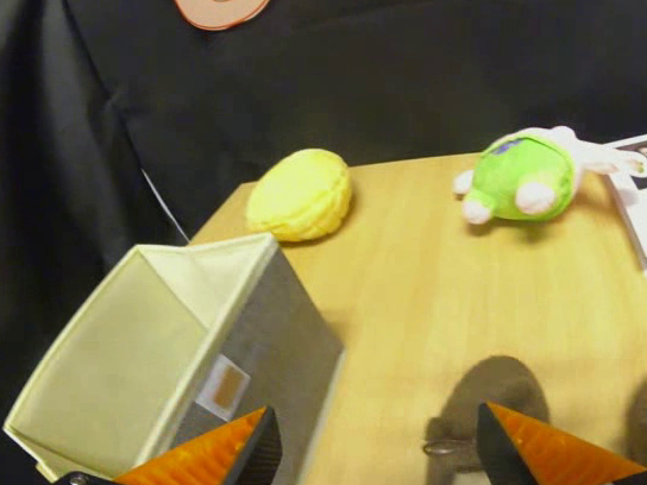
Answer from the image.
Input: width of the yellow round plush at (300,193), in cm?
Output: About 15.0 centimeters.
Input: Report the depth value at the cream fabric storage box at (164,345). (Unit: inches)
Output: About 14.5 inches.
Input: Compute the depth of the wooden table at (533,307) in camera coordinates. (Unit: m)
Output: About 0.366 meters.
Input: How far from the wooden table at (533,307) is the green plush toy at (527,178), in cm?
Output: About 15.2 centimeters.
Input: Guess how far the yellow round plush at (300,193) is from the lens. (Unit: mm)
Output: About 514 millimeters.
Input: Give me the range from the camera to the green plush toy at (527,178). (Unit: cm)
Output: About 38.2 centimeters.
